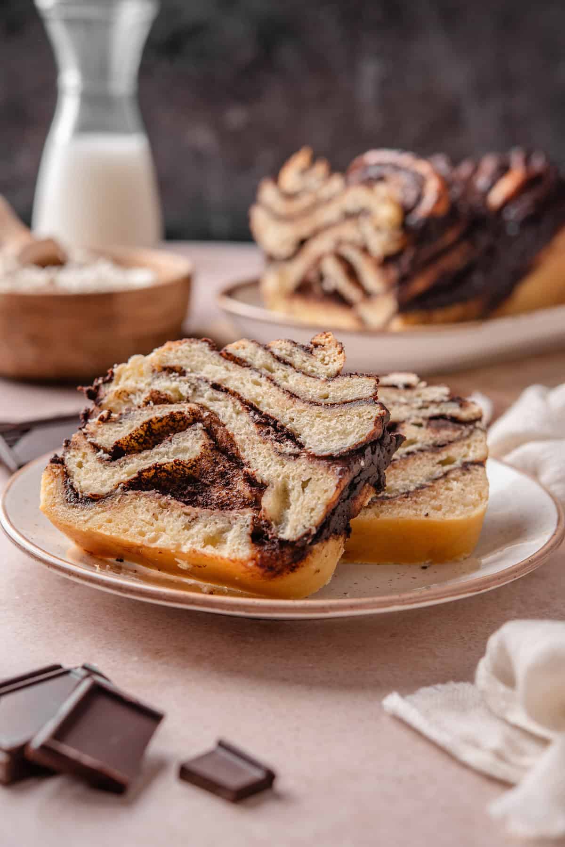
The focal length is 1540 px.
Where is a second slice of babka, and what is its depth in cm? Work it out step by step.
Position in the image: (224, 462)
Edge pixels: (42, 488), (400, 442)
Span in the image = √((400 − 42)² + (488 − 442)²) = 361 px
Physical span ≈ 11.7 cm
Distance from the camera = focal length × physical span / span in the image = 1540 × 11.7 / 361 = 49.9 cm
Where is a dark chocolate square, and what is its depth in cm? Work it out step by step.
Position in the image: (96, 736)
Edge pixels: (25, 754), (163, 716)
Span in the image = √((163 − 25)² + (754 − 716)²) = 143 px
Physical span ≈ 3.8 cm
Distance from the camera = focal length × physical span / span in the image = 1540 × 3.8 / 143 = 40.9 cm
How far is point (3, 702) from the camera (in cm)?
42.1
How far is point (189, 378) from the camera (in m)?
0.53
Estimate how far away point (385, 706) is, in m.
0.44
